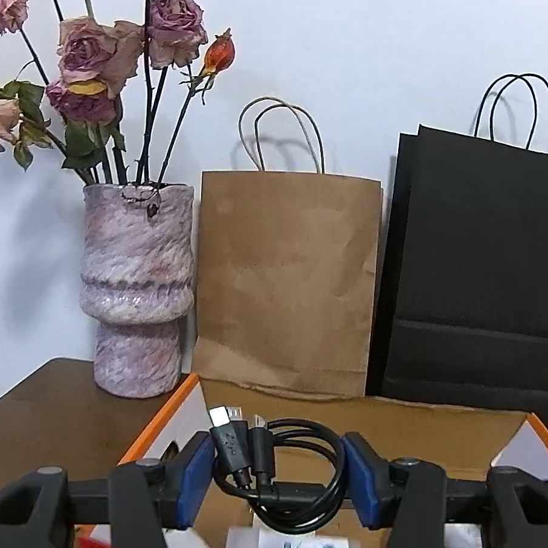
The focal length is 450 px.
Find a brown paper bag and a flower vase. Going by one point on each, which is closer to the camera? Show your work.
Brown paper bag: pixel (286, 245), depth ≈ 49.1 cm
Flower vase: pixel (138, 259), depth ≈ 44.4 cm
Compare the depths: 44.4 < 49.1
Closer to the camera: flower vase
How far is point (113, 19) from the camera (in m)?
0.47
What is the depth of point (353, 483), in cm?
12.7
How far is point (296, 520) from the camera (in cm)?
13.6
